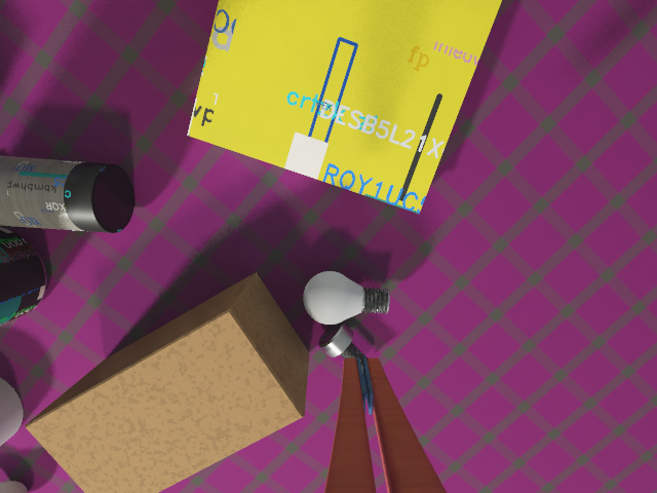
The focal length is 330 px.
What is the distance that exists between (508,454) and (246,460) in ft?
0.556

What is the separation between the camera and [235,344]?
134 millimetres

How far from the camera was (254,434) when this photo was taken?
14.3 cm

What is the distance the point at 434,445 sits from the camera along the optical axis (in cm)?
20.9

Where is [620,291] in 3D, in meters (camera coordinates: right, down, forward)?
(0.170, 0.026, 0.189)

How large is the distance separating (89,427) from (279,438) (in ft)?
0.349

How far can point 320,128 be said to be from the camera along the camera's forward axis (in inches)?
6.00

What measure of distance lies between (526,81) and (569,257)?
9.9 cm

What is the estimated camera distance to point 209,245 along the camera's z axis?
180mm

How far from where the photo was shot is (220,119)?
151 millimetres

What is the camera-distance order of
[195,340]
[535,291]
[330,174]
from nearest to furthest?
[195,340], [330,174], [535,291]

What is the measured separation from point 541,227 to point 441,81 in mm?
98

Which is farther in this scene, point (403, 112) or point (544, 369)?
point (544, 369)

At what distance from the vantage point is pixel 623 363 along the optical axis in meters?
0.199

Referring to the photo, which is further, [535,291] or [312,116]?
[535,291]

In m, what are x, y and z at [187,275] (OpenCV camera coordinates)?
(-0.079, 0.016, 0.183)

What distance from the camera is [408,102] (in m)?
0.151
